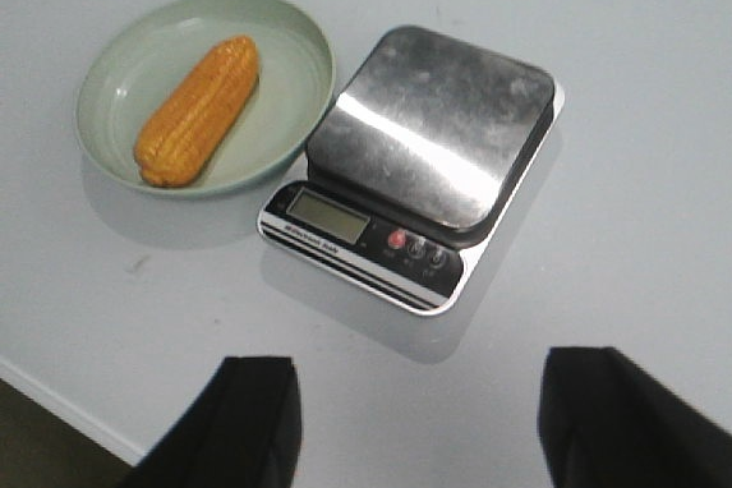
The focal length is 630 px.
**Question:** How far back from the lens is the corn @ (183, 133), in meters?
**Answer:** Maybe 0.44 m.

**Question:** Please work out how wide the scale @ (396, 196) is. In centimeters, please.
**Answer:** It measures about 14 cm.

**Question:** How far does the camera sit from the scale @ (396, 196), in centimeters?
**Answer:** 40 cm.

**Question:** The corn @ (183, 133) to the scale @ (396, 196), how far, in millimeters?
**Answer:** Somewhere around 157 mm.

